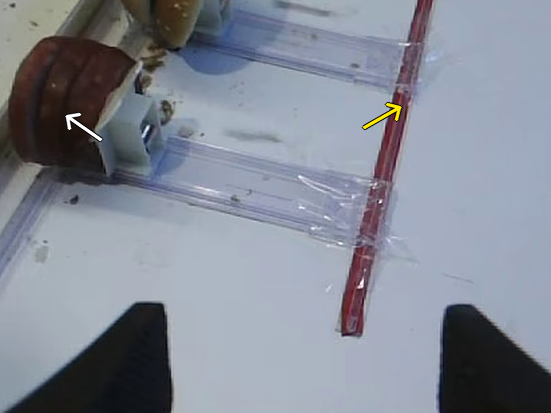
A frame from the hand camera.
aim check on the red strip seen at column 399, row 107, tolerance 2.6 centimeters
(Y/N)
N.

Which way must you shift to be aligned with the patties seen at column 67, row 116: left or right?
left

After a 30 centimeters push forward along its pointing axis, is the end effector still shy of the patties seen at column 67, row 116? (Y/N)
N.

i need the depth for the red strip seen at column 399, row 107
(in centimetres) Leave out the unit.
36.3

